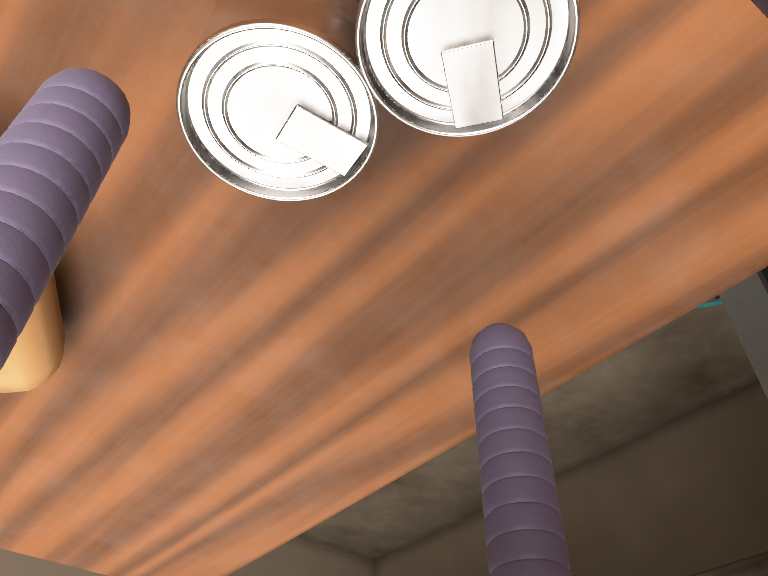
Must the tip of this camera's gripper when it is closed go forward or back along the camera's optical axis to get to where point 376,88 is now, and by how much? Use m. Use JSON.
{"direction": "forward", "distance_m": 0.040}

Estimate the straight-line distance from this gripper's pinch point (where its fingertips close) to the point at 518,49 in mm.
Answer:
55

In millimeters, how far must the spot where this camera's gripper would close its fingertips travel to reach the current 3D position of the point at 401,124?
120

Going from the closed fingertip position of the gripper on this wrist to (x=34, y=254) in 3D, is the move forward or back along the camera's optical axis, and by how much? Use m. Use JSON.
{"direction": "back", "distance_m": 0.044}

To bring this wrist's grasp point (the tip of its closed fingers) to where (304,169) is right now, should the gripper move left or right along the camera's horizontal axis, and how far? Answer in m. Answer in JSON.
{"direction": "left", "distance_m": 0.033}

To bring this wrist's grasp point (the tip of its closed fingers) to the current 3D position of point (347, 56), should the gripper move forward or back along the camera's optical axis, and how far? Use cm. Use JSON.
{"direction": "forward", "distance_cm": 3.3}

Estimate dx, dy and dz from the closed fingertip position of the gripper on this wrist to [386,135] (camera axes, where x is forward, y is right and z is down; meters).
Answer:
(0.119, -0.007, -0.029)

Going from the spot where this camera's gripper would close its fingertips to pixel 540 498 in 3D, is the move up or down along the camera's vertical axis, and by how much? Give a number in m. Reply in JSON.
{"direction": "down", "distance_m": 0.077}

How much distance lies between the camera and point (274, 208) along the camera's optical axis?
284 mm

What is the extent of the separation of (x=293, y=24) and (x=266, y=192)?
5.6cm

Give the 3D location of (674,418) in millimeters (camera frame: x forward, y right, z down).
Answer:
(1840, 827, 372)

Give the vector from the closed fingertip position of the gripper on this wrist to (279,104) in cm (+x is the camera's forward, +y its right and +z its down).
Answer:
(4.8, -3.8, -2.1)

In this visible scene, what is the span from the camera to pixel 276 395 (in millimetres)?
388

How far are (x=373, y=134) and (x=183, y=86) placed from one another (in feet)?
0.18

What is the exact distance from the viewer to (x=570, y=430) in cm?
189.5

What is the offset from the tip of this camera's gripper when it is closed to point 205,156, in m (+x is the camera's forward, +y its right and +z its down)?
(0.058, -0.062, -0.008)

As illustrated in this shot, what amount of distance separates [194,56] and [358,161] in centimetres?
5.5

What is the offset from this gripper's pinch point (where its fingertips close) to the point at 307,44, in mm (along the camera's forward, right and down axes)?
(35, -28, -33)

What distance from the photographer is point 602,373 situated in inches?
66.64

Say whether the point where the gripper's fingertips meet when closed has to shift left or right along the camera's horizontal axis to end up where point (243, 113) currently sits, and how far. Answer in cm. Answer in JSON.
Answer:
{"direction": "left", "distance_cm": 4.9}
